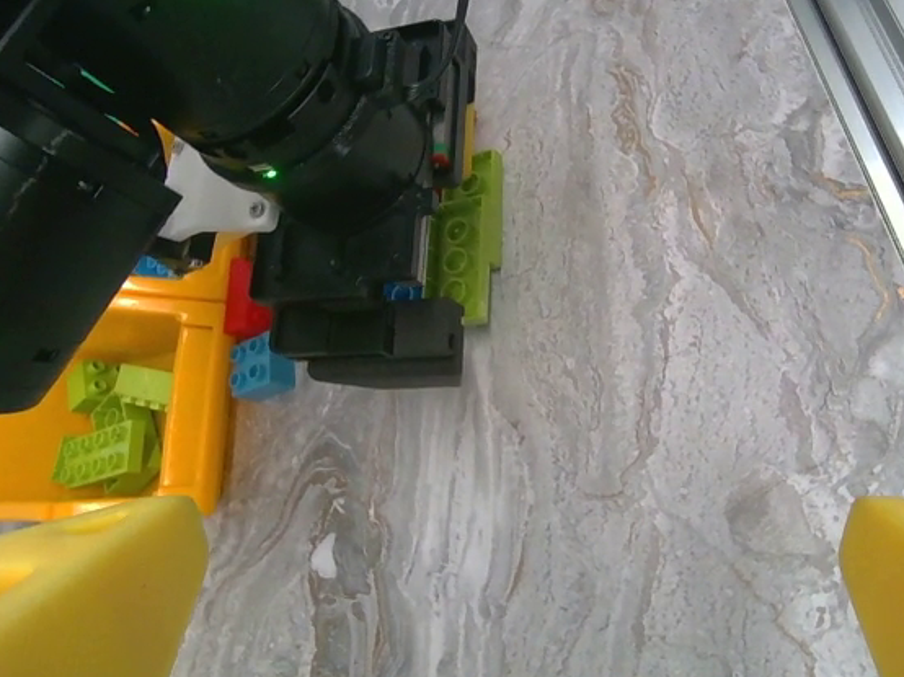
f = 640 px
Question: Suppose the small blue brick seen at (263, 374) gets bumped rightward in the photo. Does that move it toward the centre?
a: yes
b: no
Answer: a

Question: If I pad the canvas so the small blue brick seen at (263, 374) ends up centred, which side needs no padding, left or right?
a: right
b: left
Answer: a

